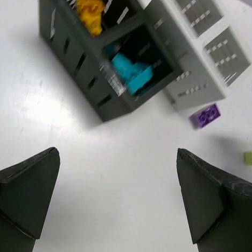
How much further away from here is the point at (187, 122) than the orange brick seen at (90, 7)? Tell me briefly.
Approximately 0.154 m.

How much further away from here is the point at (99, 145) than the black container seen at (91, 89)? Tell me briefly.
Approximately 0.053 m.

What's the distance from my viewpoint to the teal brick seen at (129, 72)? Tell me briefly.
Close to 0.342 m.

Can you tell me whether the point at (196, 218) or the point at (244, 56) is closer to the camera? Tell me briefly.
The point at (196, 218), I think.

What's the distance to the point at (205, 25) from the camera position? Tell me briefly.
Somewhere near 0.374 m.

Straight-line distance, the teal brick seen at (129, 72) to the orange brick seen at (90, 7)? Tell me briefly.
About 0.109 m apart.

